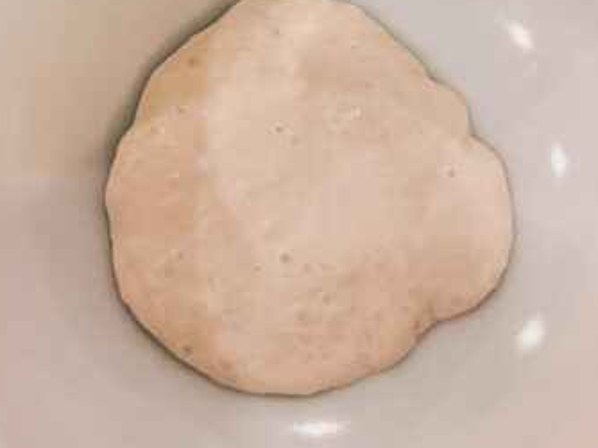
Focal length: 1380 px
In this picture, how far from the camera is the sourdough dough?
480 mm

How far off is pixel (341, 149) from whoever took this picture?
485 mm

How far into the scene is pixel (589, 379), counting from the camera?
441 mm

